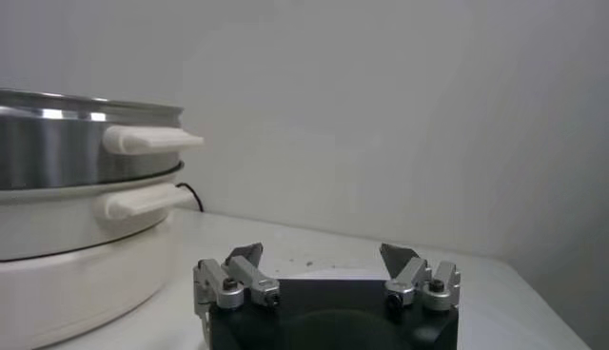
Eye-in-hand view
[INFO] depth reading for the surface at [150, 227]: 341 millimeters
[INFO] farther from camera (the surface at [60, 102] vs the surface at [551, 130]): the surface at [551, 130]
[INFO] larger camera distance the surface at [90, 311] or the surface at [269, 271]: the surface at [269, 271]
[INFO] the surface at [376, 35] depth estimate: 554 millimeters
[INFO] lens-to-surface at [523, 29] distance: 505 millimeters
[INFO] 3D distance between the surface at [150, 227] and the surface at [551, 130]: 629 millimeters
